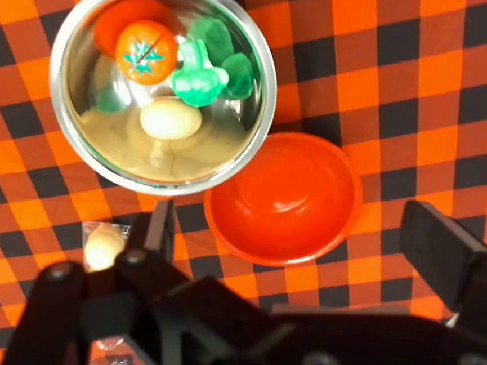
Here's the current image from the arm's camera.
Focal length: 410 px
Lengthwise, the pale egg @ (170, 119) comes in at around 6 centimetres.
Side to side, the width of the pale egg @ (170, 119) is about 4 centimetres.
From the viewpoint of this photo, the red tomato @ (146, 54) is 37 centimetres away.
